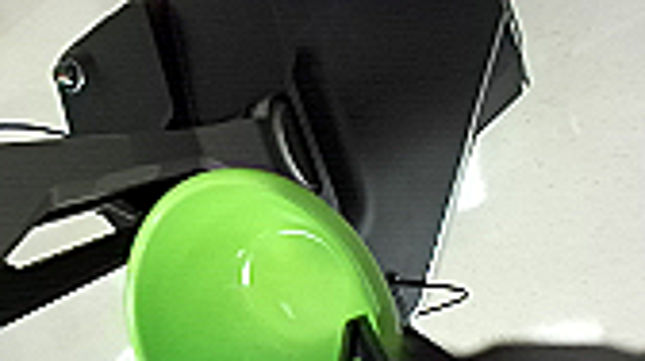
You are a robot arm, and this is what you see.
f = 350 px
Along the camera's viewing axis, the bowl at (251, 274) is 19 centimetres out.
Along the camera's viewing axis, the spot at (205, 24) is 52 centimetres out.
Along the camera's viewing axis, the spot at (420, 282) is 37 centimetres out.
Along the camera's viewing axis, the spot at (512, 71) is 38 centimetres out.
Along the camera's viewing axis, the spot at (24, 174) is 17 centimetres out.
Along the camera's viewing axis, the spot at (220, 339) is 17 centimetres out.
